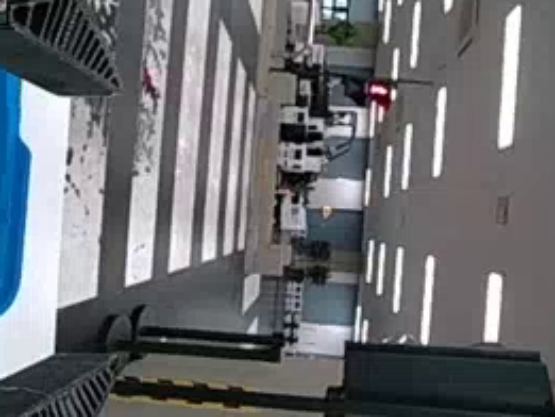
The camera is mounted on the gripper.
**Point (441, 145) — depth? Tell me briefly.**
Along the camera's viewing axis, point (441, 145) is 641.4 cm out.

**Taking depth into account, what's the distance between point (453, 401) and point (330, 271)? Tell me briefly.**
A string stretched from point (453, 401) to point (330, 271) would measure 1127.0 cm.

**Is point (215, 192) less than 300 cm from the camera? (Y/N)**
N

